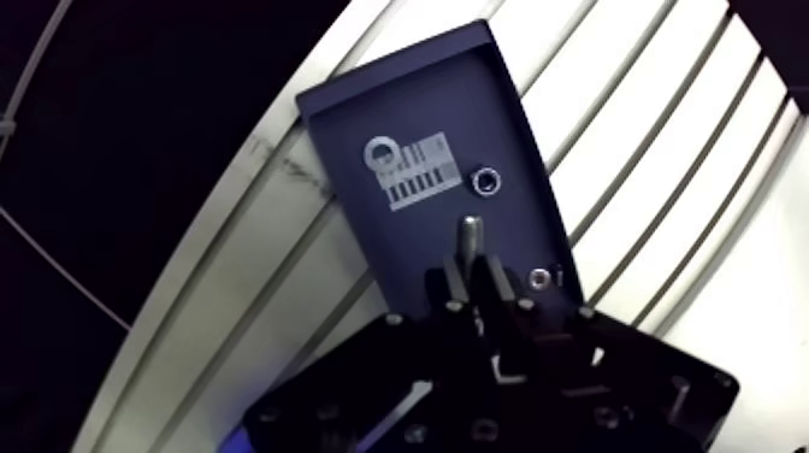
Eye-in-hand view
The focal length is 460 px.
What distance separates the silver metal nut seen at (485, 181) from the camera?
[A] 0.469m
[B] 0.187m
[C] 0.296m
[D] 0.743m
C
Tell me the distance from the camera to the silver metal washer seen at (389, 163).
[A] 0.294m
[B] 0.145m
A
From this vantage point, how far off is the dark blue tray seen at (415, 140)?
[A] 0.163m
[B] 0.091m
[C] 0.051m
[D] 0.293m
D
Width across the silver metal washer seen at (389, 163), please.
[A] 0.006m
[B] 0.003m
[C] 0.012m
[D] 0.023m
D
